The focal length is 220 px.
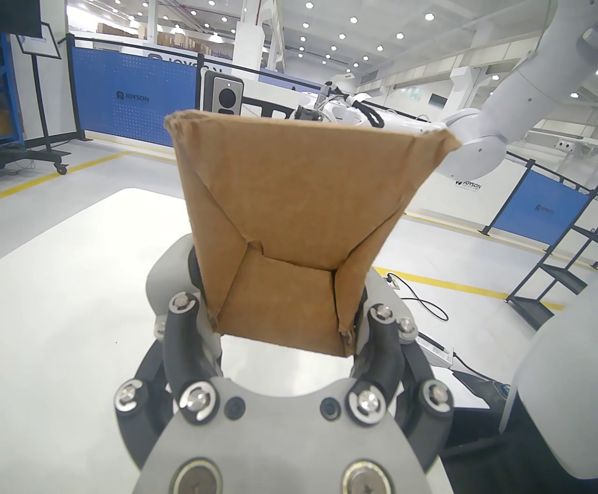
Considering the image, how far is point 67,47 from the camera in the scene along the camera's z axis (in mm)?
2101

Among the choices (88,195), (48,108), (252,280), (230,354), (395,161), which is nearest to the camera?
(395,161)

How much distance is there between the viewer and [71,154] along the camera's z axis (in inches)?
87.31

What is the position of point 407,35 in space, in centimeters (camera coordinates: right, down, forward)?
(258.2, -455.4, 436.9)

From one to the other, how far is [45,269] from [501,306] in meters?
2.488

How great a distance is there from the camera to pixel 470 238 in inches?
110.90

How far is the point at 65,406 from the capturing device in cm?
18.1

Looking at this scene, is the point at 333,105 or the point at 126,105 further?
the point at 126,105

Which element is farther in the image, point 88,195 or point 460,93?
point 460,93

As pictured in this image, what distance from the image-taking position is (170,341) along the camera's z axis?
7.6cm

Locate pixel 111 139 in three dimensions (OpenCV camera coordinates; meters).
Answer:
(-2.200, -1.412, 2.703)

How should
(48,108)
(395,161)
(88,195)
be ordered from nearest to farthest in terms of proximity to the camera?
(395,161) < (88,195) < (48,108)

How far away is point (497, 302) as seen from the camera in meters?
1.686

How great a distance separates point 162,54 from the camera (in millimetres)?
2275

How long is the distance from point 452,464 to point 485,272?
2284 millimetres

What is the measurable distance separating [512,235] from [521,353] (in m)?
3.002

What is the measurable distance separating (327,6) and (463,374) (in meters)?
6.219

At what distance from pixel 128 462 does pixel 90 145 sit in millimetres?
3575

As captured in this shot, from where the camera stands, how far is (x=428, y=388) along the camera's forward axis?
71 millimetres

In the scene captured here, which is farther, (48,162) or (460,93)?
(460,93)

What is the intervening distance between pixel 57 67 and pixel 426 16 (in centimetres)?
577.4

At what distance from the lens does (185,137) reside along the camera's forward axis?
6.6 centimetres

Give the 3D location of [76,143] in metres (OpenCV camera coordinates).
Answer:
(-2.501, -1.283, 2.494)
